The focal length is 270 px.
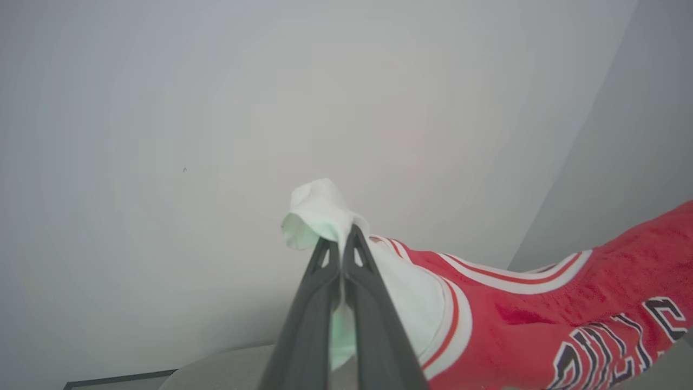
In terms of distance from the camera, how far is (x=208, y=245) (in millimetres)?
539

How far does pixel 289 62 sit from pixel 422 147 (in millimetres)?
271

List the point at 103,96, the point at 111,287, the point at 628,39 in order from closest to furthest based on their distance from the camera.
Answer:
the point at 103,96, the point at 628,39, the point at 111,287

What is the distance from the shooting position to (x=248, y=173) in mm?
462

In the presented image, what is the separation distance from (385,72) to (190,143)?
32.4 centimetres

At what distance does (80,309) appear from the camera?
0.51 metres

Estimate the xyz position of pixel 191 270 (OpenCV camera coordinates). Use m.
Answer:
(-0.335, 0.135, 0.568)

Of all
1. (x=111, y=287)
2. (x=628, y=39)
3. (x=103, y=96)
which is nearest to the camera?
(x=103, y=96)

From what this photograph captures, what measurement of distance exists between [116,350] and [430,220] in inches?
29.49

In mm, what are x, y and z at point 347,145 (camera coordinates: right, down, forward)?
(3, -109, 465)

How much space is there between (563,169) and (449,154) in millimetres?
303

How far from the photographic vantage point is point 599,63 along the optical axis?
45.3cm

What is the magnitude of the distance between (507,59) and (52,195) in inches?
31.04

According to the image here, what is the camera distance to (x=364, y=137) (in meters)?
0.46

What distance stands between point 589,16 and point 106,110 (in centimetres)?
76.4

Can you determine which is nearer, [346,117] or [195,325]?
[346,117]

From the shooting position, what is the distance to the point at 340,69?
1.283 feet

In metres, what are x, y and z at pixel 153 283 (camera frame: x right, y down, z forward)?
(-0.412, 0.163, 0.556)

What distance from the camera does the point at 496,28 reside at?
15.54 inches

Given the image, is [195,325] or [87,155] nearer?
[87,155]

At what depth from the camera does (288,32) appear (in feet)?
1.15

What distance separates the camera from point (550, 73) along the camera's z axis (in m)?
0.45

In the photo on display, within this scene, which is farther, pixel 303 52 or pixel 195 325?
pixel 195 325
